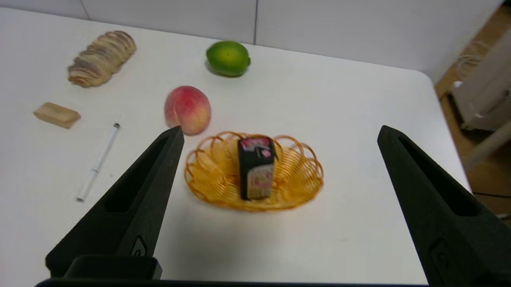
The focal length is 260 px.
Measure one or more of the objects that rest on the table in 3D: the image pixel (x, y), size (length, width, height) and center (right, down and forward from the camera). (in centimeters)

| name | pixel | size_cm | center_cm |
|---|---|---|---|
| red peach | [188, 107] | [6.6, 5.1, 7.5] | [-10.4, -4.2, 41.0] |

